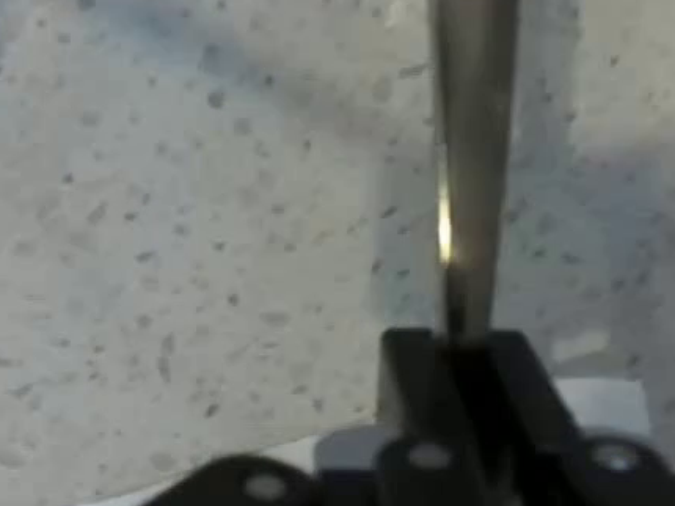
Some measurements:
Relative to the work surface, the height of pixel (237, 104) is 0 mm.
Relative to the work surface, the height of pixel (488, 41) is 30 mm.
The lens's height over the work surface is 179 mm.
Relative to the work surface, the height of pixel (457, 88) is 29 mm.
